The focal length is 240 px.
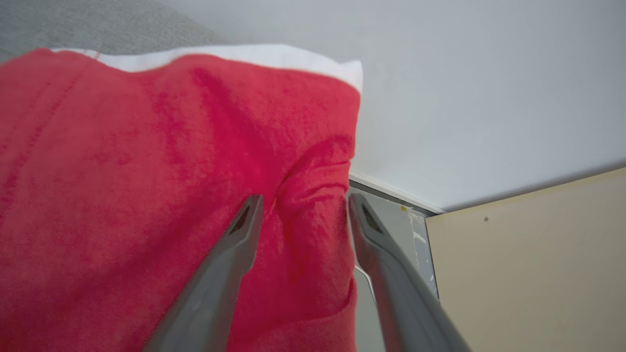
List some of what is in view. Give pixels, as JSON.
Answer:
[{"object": "red garment", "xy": [147, 147]}]

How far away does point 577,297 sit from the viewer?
40.2cm

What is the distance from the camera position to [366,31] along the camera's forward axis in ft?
0.991

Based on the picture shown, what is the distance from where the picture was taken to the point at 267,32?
0.325 meters
